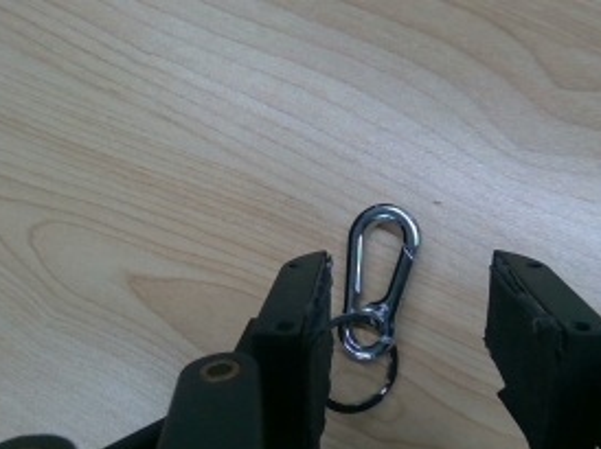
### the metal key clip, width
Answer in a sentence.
The metal key clip has a width of 1.9 cm.

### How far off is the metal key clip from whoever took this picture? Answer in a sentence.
Looking through the camera, the metal key clip is about 14.9 cm away.

